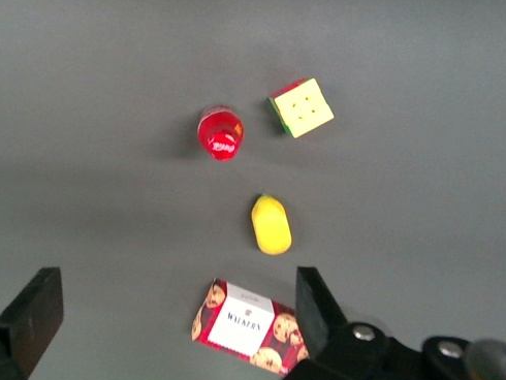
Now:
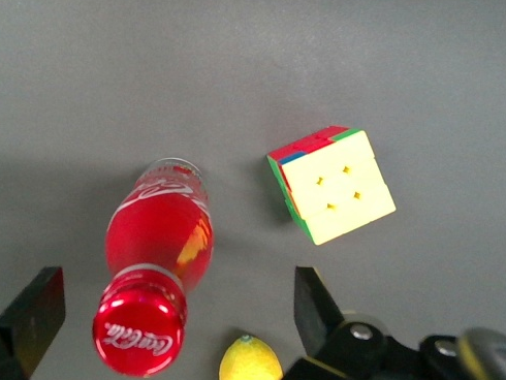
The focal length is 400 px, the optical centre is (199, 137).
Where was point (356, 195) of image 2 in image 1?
[313, 111]
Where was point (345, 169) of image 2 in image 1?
[306, 99]
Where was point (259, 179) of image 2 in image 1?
[265, 110]
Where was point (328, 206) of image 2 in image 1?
[299, 117]
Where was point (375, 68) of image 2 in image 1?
[325, 44]
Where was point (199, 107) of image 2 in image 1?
[229, 74]
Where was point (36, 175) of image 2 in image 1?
[144, 118]
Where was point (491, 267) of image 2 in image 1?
[399, 151]
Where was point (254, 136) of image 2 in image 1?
[260, 87]
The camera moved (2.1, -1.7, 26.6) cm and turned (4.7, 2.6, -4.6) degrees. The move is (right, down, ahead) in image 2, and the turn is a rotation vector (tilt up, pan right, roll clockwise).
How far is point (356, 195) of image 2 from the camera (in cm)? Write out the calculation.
Same point in image 1: (313, 111)
Lens distortion: small
Corrected for the turn = (313, 111) rotated by (-4.7, -2.6, 4.6) degrees = (294, 152)
Disparity in x = 294 − 356 = -62 px
Pixels from centre = 294 − 199 = 95 px
Depth = (focal length × move right − pixels from centre × move ahead) ÷ disparity = (400 × 2.1 − 95 × 26.6) ÷ (-62) = (840 − 2527) ÷ (-62) = -1687 ÷ (-62) = 27.2 cm
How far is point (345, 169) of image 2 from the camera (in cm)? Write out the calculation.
Same point in image 1: (306, 99)
Lens distortion: small
Corrected for the turn = (306, 99) rotated by (-4.7, -2.6, 4.6) degrees = (288, 140)
Disparity in x = 288 − 345 = -57 px
Pixels from centre = 288 − 199 = 89 px
Depth = (focal length × move right − pixels from centre × move ahead) ÷ disparity = (400 × 2.1 − 89 × 26.6) ÷ (-57) = (840 − 2367.4) ÷ (-57) = -1527.4 ÷ (-57) = 26.8 cm
